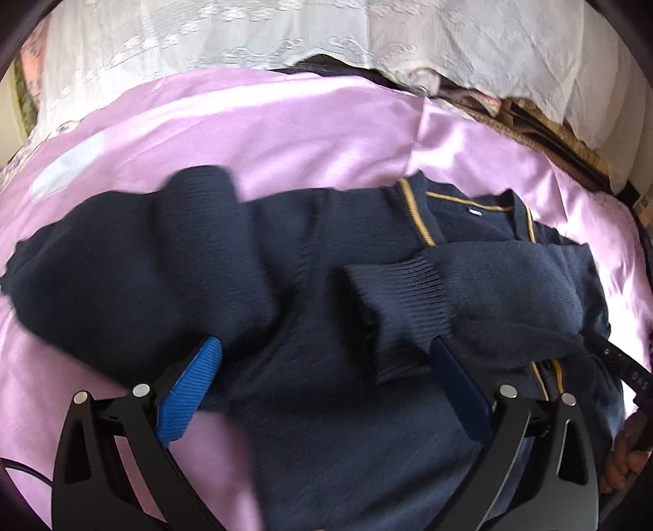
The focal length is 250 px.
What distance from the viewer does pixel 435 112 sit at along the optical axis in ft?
0.94

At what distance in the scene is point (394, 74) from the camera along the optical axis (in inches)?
14.85

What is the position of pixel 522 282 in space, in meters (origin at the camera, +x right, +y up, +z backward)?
(0.143, -0.010, -0.139)

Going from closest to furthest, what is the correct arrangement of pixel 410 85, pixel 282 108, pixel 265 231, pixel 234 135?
pixel 265 231 < pixel 234 135 < pixel 282 108 < pixel 410 85

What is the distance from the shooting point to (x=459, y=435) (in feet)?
0.27

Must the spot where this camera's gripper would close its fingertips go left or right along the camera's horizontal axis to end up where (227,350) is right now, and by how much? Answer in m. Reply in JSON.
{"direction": "left", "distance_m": 0.044}

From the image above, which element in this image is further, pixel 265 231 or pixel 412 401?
pixel 265 231

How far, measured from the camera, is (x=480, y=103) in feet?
1.21

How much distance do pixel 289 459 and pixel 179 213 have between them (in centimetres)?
11.9

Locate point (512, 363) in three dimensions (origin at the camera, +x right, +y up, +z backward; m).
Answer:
(0.105, -0.053, -0.103)

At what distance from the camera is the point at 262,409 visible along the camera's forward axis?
7.9 cm

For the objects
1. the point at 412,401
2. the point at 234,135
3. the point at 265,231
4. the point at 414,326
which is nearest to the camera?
the point at 412,401

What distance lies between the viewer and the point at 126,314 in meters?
0.09

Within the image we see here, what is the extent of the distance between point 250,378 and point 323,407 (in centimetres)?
3.0

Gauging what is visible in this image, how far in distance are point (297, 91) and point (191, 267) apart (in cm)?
30.7

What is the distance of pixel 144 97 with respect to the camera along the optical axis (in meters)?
0.29

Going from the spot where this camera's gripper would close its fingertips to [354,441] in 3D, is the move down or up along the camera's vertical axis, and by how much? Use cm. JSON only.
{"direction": "down", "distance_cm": 3.2}

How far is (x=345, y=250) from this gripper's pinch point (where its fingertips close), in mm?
47

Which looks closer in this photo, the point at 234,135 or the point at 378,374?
the point at 378,374

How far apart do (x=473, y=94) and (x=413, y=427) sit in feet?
1.88

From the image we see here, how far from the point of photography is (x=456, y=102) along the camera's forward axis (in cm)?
39.3

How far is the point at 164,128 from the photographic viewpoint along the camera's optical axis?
20.9 cm

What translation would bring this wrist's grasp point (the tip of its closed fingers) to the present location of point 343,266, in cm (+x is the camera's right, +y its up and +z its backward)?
(1.0, 3.5, -0.3)

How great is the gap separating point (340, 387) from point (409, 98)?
1.294 ft

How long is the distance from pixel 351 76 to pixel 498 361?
0.43 metres

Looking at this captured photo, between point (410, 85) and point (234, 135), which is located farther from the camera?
point (410, 85)

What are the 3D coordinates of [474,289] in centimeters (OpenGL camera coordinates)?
(8.9, -1.3, -13.0)
